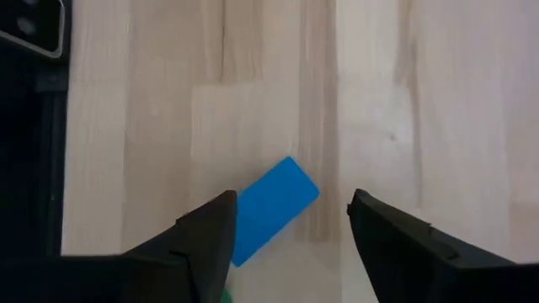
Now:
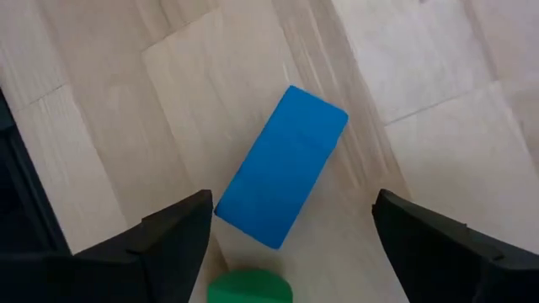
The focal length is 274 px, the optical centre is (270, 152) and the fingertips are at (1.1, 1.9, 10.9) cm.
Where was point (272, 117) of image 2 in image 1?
[268, 173]
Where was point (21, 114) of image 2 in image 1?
[77, 84]
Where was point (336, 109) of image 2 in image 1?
[312, 185]
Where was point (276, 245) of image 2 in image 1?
[238, 264]
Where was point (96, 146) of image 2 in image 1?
[125, 134]
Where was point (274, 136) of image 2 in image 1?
[264, 188]
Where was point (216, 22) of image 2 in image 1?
[255, 89]
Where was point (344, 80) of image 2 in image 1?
[326, 167]
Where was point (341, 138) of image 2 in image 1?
[309, 206]
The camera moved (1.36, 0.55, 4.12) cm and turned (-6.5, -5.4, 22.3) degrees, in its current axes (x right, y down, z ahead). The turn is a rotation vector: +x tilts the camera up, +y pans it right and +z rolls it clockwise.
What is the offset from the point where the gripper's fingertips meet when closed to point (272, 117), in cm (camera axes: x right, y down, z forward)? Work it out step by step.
Match in image 1: (268, 173)
Lens distortion: small
With the camera's turn undone = (268, 173) rotated by (6.5, 5.4, -22.3) degrees = (295, 137)
Disparity in x = 295 − 272 = 23 px
Pixels from centre = 295 − 270 = 25 px
Depth = (focal length × move right − pixels from centre × move ahead) ÷ disparity = (274 × 1.36 − 25 × 4.12) ÷ 23 = (372.64 − 103) ÷ 23 = 269.64 ÷ 23 = 11.7 cm
Right of the camera = (x − centre x) × depth ÷ focal length = (272 − 270) × 11.7 ÷ 274 = 0.1 cm
Down from the camera = (y − centre y) × depth ÷ focal length = (117 − 152) × 11.7 ÷ 274 = -1.5 cm
Offset = (right, down, depth) − fingertips = (0.1, -1.5, 11.7) − (1.1, 1.9, 10.9) = (-1.0, -3.4, 0.8) cm
Would the fingertips close on that exact spot? no
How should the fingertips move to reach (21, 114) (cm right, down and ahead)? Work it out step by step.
Match in image 1: (77, 84)
Lens distortion: small
With the camera's turn undone = (77, 84) rotated by (6.5, 5.4, -22.3) degrees = (93, 127)
Disparity in x = 93 − 21 = 72 px
Pixels from centre = 93 − 270 = -177 px
Depth = (focal length × move right − pixels from centre × move ahead) ÷ disparity = (274 × 1.36 − (-177) × 4.12) ÷ 72 = (372.64 − (-729.24)) ÷ 72 = 1101.88 ÷ 72 = 15.3 cm
Right of the camera ≈ -14.1 cm
Down from the camera ≈ -2.2 cm
Offset = (right, down, depth) − fingertips = (-14.1, -2.2, 15.3) − (1.1, 1.9, 10.9) = (-15.2, -4.1, 4.4) cm
Would the fingertips close on that exact spot? no
